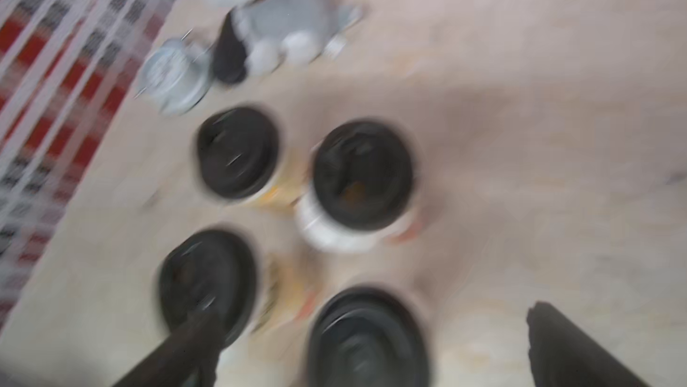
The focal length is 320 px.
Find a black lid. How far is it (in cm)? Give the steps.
Pixel: (366, 364)
Opposite edges: (306, 364), (429, 364)
Size in pixels = 429 - 306 = 123 px
Physical size ≈ 7.8 cm
Distance from the camera = focal length · physical size / size in pixels = 320 · 7.8 / 123 = 20.3 cm
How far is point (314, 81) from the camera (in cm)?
54.0
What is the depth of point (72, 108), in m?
0.610
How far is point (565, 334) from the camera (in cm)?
7.7
